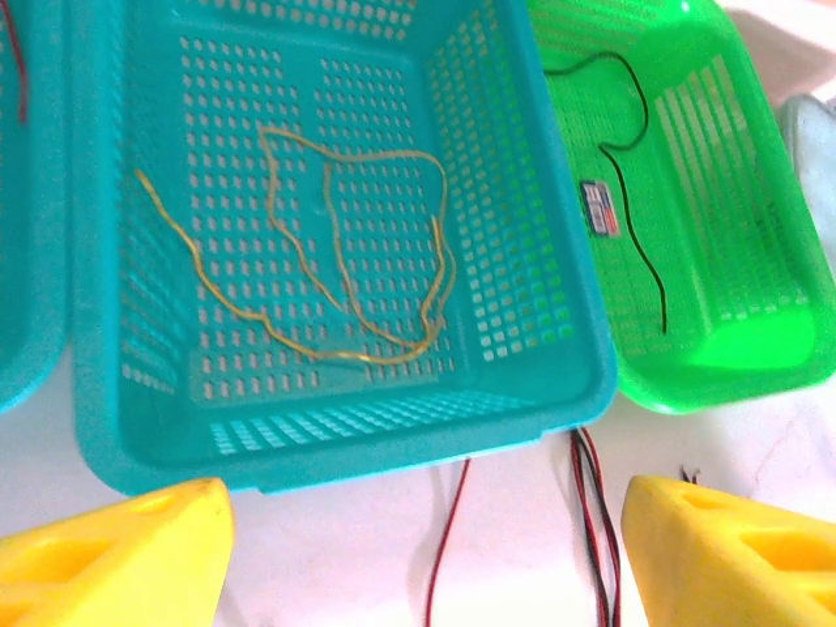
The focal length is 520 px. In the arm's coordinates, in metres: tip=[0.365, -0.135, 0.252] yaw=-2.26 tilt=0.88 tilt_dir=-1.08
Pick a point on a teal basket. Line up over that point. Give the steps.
Teal basket: at (187, 392)
Spot straight below the gripper: (257, 500)
Error right in the image ≈ -0.045 m
Error up in the image ≈ 0.059 m
Image right, in the arm's axes = (cos(yaw), sin(yaw)) = (cos(-2.26), sin(-2.26)) = (-0.636, -0.772)
Image up, in the arm's axes = (-sin(yaw), cos(yaw)) = (0.772, -0.636)
Move = error right × image right + error up × image up = -0.045 × (-0.636, -0.772) + 0.059 × (0.772, -0.636) = (0.074, -0.003) m
New position = tip + move = (0.365, -0.135) + (0.074, -0.003) = (0.439, -0.138) m
Length of the move = √(0.074² + (-0.003)²) = 0.074 m
Already lined up (within 0.02 m)? 0.074 ≥ 0.02, so no
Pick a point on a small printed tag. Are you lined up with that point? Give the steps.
Small printed tag: at (598, 203)
Spot straight below the gripper: (257, 500)
Error right in the image ≈ 0.276 m
Error up in the image ≈ 0.253 m
Image right, in the arm's axes = (cos(yaw), sin(yaw)) = (cos(-2.26), sin(-2.26)) = (-0.636, -0.772)
Image up, in the arm's axes = (-sin(yaw), cos(yaw)) = (0.772, -0.636)
Move = error right × image right + error up × image up = 0.276 × (-0.636, -0.772) + 0.253 × (0.772, -0.636) = (0.020, -0.374) m
New position = tip + move = (0.365, -0.135) + (0.020, -0.374) = (0.385, -0.509) m
Length of the move = √(0.020² + (-0.374)²) = 0.375 m
Lined up (within 0.02 m)? 0.375 ≥ 0.02, so no
